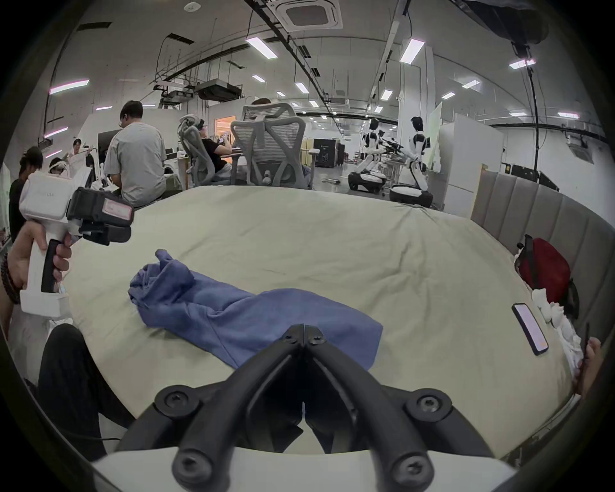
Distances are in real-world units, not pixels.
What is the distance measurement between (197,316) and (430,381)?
0.327 meters

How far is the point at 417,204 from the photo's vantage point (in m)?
2.438

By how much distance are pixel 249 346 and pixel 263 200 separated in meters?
0.734

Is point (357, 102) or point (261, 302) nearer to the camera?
point (261, 302)

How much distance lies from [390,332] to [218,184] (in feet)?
6.000

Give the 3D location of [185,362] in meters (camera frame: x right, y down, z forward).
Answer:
(-0.157, 0.150, 0.168)

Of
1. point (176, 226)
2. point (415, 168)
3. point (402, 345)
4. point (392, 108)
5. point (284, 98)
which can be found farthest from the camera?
point (284, 98)

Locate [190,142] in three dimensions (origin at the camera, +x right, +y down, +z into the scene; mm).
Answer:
(-1060, -944, 1259)

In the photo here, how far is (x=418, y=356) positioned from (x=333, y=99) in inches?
343.26

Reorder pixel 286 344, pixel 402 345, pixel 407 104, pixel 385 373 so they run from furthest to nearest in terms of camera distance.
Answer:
1. pixel 407 104
2. pixel 402 345
3. pixel 385 373
4. pixel 286 344

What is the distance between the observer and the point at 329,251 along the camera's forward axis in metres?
0.439

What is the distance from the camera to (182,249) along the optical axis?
1.354 ft

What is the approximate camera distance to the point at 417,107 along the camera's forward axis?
12.294 feet

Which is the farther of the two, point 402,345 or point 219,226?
point 219,226

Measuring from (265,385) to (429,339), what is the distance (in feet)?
0.907

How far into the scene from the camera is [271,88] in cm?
552.9

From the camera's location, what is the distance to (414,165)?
7.779 ft

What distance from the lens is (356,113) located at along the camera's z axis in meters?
6.220

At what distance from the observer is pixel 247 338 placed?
0.597 ft

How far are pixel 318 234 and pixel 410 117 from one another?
6035mm

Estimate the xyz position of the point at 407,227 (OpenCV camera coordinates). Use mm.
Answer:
(381, -73, 626)

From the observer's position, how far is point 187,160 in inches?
77.98

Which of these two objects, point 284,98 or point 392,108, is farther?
point 284,98
